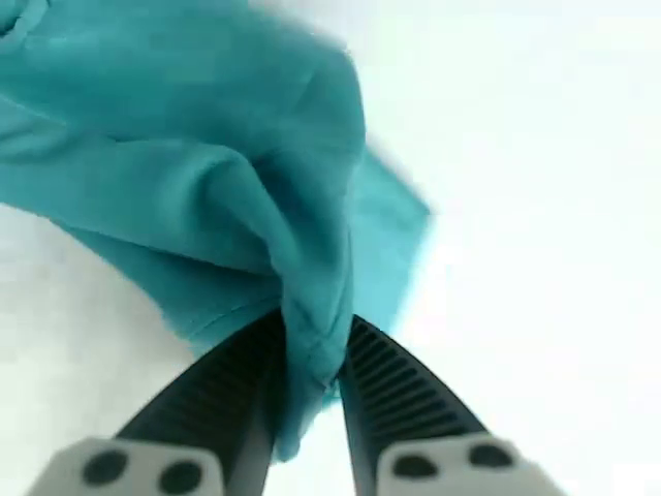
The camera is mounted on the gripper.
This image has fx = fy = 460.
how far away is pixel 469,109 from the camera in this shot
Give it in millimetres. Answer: 214 mm
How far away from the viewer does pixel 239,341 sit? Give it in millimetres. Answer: 116 mm
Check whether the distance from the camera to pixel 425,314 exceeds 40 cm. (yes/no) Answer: no
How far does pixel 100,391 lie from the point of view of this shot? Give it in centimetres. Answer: 21.3 cm
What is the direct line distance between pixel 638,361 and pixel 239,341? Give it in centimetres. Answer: 21.6 cm
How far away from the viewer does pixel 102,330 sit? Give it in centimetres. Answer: 21.0 cm
